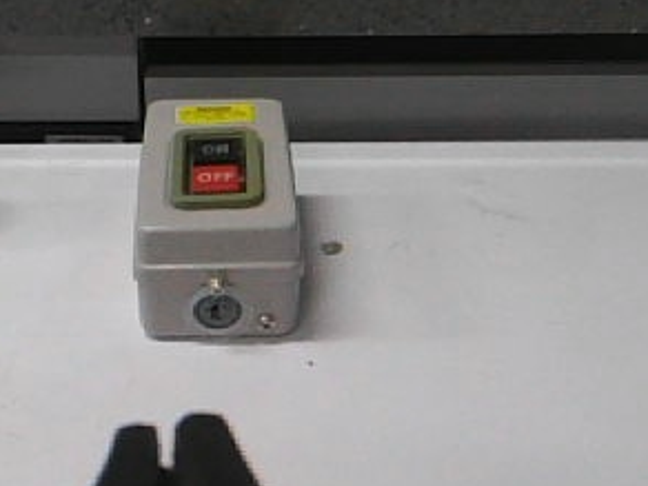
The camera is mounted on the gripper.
**Question:** depth check: point [311, 271] beyond point [238, 467]?
**Answer:** yes

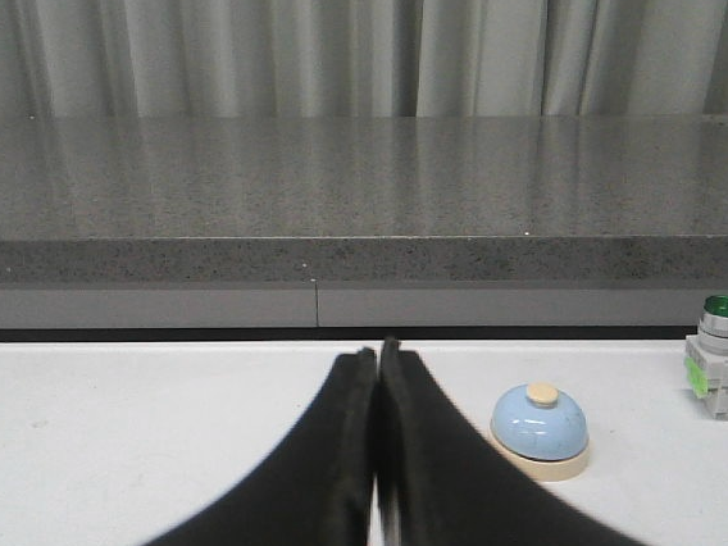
**Question:** depth check: point [80, 290] beyond point [174, 472]?
**Answer:** yes

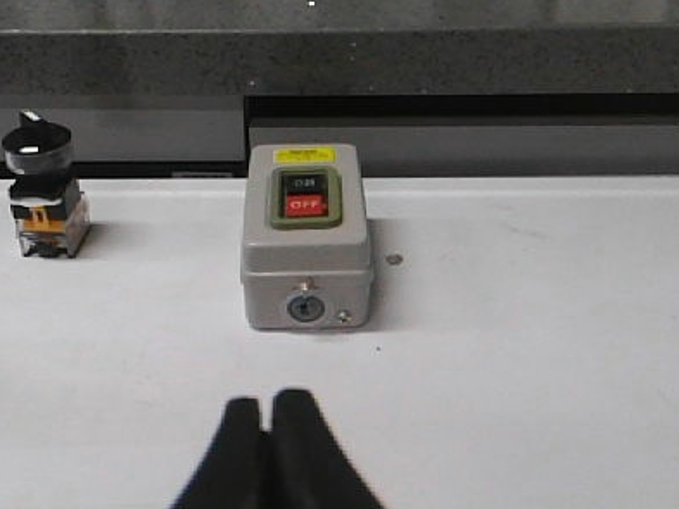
**Question:** depth check: point [251, 257] beyond point [69, 14]?
**Answer:** no

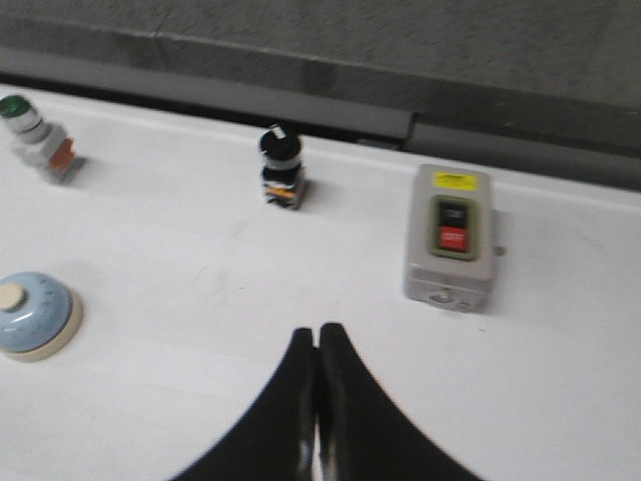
**Question:** depth check: point [481, 72] beyond point [83, 169]?
**Answer:** no

